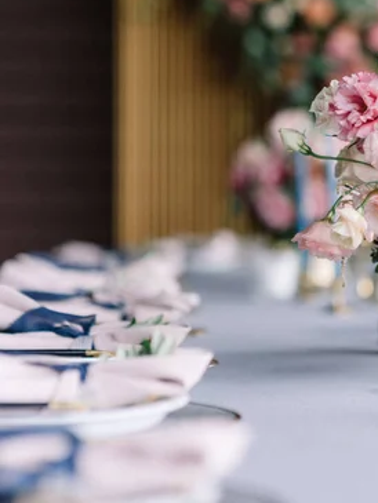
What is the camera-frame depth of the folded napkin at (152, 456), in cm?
154.4
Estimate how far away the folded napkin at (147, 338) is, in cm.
201.5
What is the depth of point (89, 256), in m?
3.832
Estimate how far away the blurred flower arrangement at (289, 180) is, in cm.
440.5
